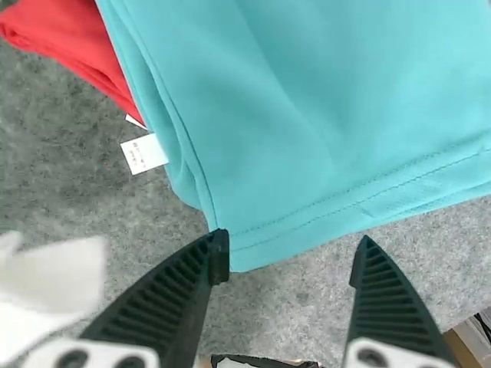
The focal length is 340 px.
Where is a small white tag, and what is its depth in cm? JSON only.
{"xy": [143, 152], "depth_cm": 14.3}
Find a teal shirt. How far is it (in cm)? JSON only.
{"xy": [312, 122], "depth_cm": 14.5}
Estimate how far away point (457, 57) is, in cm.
14.1
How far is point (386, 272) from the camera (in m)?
0.106
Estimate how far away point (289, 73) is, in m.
0.140
